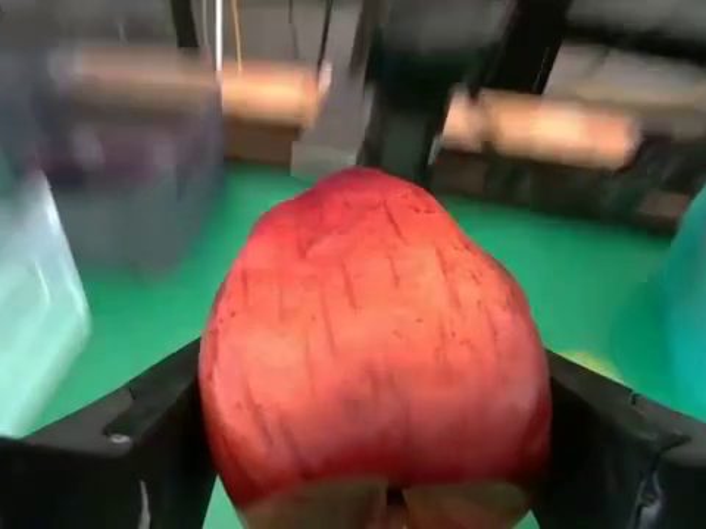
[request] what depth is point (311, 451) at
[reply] Roughly 0.070 meters.
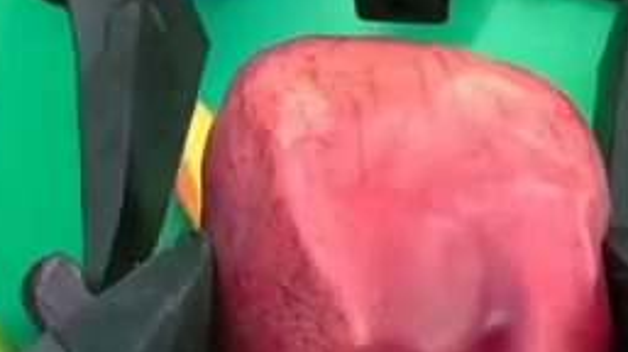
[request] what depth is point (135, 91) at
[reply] Roughly 0.140 meters.
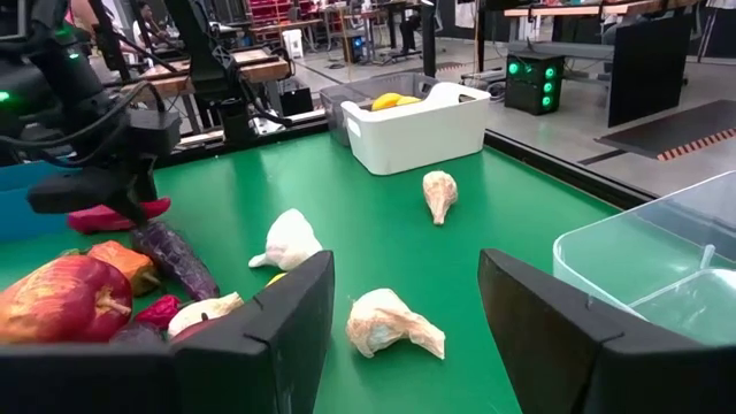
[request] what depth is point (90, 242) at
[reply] Roughly 0.460 meters.
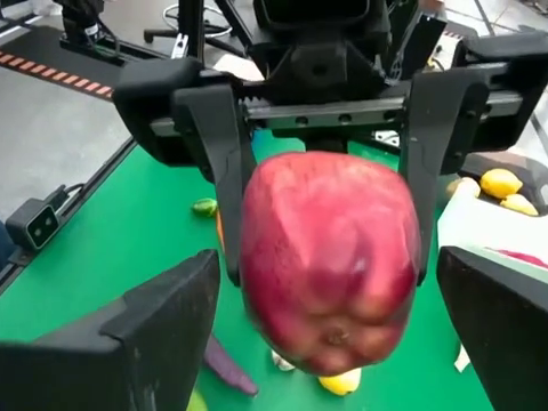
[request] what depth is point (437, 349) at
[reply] Roughly 0.475 meters.
